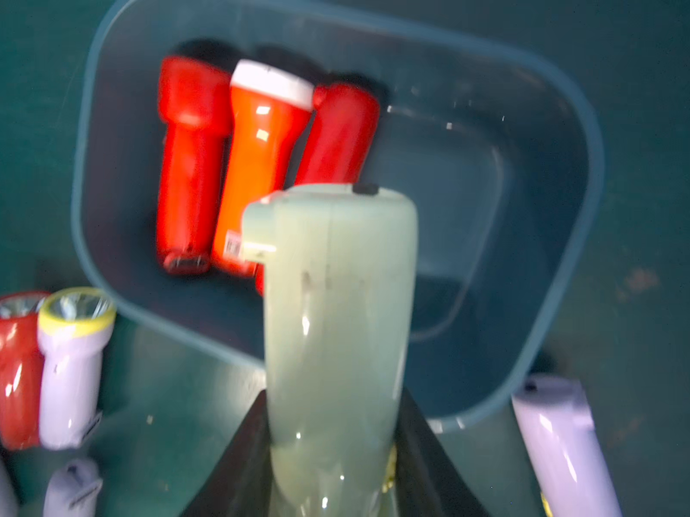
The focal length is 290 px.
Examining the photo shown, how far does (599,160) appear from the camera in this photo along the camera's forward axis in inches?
4.73

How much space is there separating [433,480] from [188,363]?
0.745 ft

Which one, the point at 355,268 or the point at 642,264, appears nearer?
the point at 355,268

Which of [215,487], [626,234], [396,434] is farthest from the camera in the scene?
[626,234]

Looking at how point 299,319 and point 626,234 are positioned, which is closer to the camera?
point 299,319

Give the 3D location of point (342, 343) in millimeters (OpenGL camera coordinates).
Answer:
(-1, -19, -70)

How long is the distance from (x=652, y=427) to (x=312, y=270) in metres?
0.263

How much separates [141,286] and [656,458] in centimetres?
34.1

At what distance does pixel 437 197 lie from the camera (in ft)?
0.631

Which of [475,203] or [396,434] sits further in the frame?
[475,203]

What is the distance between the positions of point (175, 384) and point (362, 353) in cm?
23.5

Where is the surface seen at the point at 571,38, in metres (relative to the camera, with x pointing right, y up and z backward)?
(0.127, 0.116, -0.171)

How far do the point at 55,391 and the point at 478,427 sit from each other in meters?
0.314

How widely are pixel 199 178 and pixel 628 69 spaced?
25.3 centimetres

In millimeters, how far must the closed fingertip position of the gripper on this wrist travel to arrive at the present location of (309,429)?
25

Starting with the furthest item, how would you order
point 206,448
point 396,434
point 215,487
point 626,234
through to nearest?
point 206,448
point 626,234
point 396,434
point 215,487

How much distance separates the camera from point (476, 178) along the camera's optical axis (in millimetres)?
188

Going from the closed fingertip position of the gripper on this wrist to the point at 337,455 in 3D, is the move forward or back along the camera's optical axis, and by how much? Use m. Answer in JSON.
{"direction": "back", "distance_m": 0.022}

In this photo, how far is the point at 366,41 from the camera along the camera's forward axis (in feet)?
0.429

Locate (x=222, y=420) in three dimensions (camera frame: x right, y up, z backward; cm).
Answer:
(-10.3, -12.6, -23.7)

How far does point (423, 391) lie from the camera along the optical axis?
0.165 metres

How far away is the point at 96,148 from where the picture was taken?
147 millimetres

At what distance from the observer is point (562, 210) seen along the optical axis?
0.450ft

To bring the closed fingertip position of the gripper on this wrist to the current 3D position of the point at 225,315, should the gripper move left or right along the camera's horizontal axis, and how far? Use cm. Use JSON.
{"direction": "left", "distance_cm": 7.1}

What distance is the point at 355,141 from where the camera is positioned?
0.163m

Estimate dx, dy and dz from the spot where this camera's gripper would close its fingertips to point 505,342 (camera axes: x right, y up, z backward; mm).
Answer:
(82, 10, -57)

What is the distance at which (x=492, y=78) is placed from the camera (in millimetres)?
132
